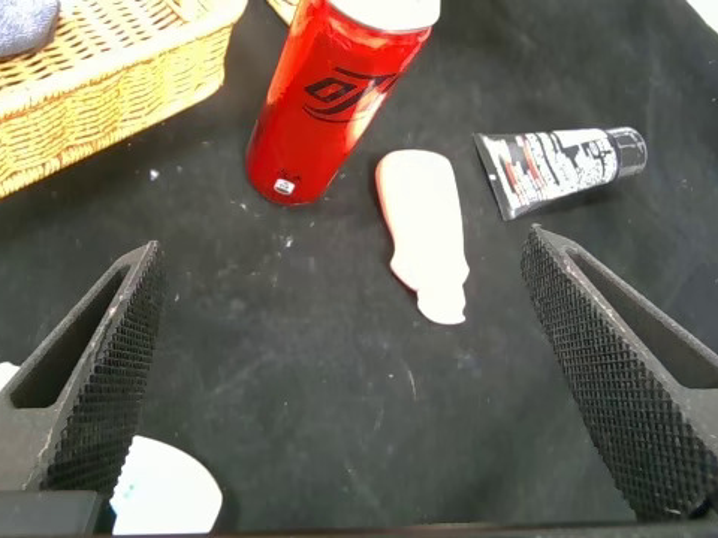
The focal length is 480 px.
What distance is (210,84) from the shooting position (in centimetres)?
30.1

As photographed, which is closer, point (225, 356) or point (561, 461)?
point (225, 356)

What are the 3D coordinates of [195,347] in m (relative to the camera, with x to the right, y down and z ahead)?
(-0.087, 0.042, 0.249)

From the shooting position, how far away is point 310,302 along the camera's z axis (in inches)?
11.24

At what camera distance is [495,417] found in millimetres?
309

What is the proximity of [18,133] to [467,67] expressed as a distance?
349mm

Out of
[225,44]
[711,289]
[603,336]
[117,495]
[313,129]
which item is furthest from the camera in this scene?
[711,289]

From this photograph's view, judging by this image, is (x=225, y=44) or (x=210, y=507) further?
(x=225, y=44)

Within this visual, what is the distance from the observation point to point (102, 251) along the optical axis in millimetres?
246

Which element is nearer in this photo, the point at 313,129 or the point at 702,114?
the point at 313,129

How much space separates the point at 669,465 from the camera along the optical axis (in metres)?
0.083

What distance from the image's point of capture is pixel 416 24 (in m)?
0.193

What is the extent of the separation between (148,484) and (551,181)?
0.343 m

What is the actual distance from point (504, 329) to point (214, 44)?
0.259 meters

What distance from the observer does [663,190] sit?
47.7 cm

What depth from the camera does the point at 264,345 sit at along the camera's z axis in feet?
0.868

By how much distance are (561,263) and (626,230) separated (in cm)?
36.8

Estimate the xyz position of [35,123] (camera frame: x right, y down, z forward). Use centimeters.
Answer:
(-15.3, -6.9, 21.2)

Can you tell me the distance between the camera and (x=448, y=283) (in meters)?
0.307

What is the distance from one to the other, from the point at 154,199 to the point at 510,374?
0.249 meters

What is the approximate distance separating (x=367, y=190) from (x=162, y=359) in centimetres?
17.4

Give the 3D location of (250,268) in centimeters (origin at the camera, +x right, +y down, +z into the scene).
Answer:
(-6.4, 0.0, 27.8)

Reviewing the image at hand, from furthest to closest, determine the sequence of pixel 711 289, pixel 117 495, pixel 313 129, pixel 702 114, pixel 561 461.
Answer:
pixel 702 114
pixel 711 289
pixel 561 461
pixel 313 129
pixel 117 495
